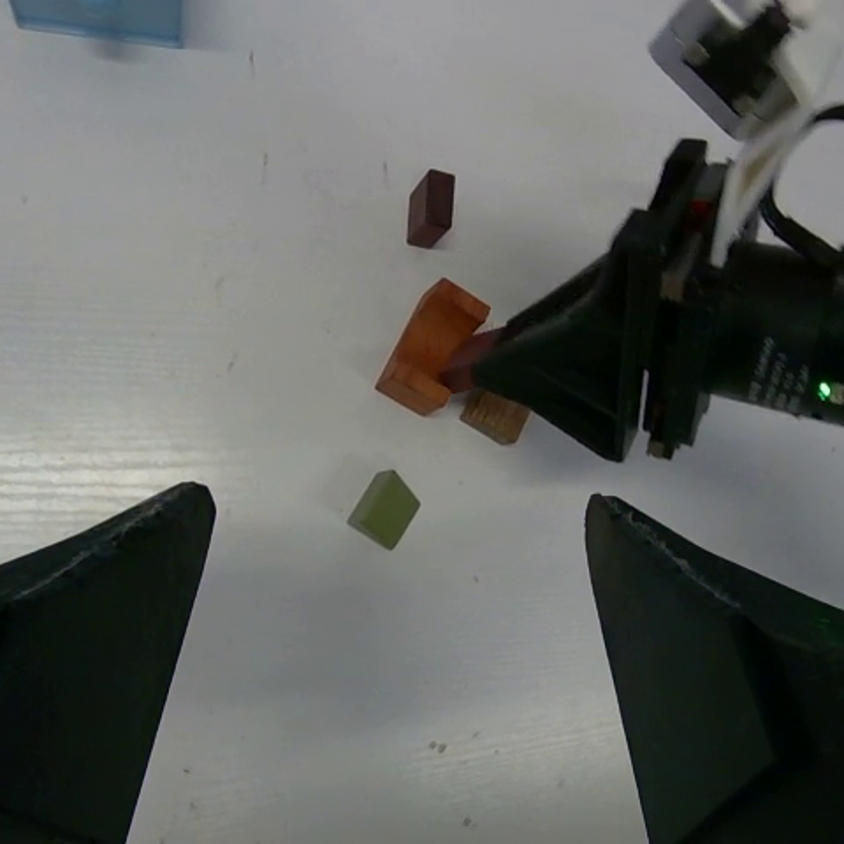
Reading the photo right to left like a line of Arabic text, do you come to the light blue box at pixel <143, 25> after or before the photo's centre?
after
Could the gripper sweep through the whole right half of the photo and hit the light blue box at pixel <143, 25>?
no
